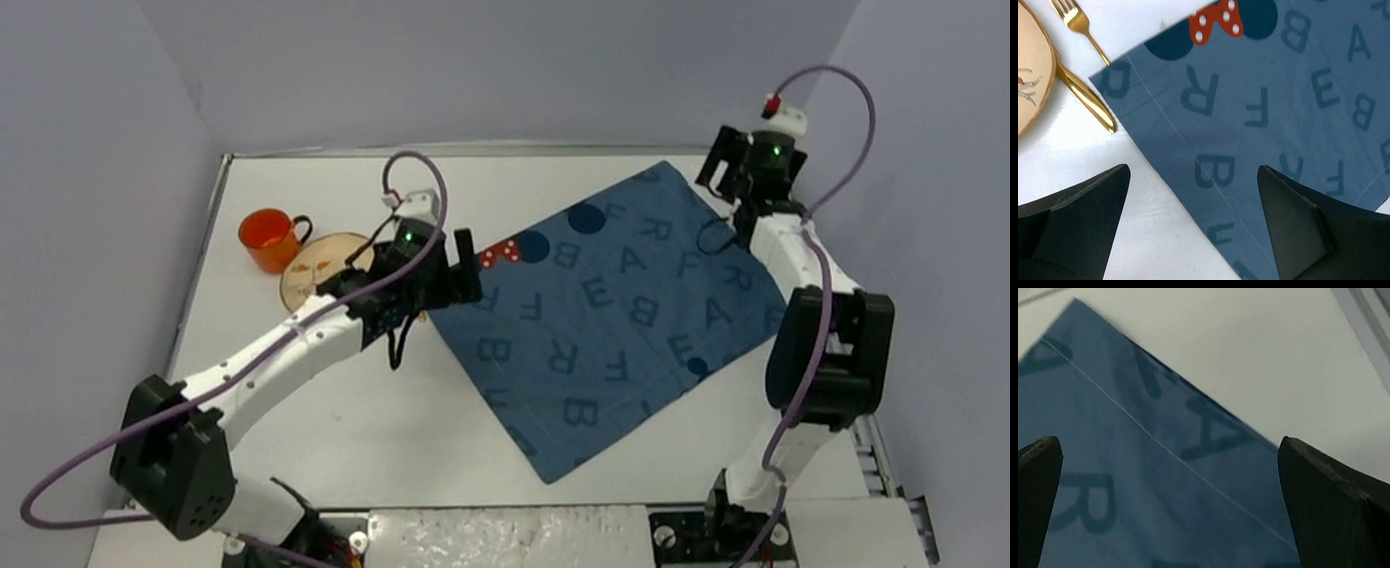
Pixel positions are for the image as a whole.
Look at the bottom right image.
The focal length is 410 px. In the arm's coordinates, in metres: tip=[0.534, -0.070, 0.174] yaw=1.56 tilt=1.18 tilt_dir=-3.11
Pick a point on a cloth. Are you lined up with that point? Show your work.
Cloth: at (1151, 502)
Spot straight below the gripper: (1196, 486)
Offset right in the picture ~ -0.035 m
Offset up in the picture ~ -0.011 m
Picture right, in the arm's axes = (cos(yaw), sin(yaw)) = (cos(1.56), sin(1.56)) = (0.011, 1.000)
Picture up, in the arm's axes = (-sin(yaw), cos(yaw)) = (-1.000, 0.011)
Move = offset right * picture right + offset up * picture up = -0.035 * (0.011, 1.000) + (-0.011) * (-1.000, 0.011) = (0.011, -0.035) m
Target = tip + move = (0.534, -0.070) + (0.011, -0.035) = (0.545, -0.105) m
Length of the move = sqrt(0.011**2 + (-0.035)**2) = 0.037 m
Lined up (within 0.02 m)? 0.037 >= 0.02, so no
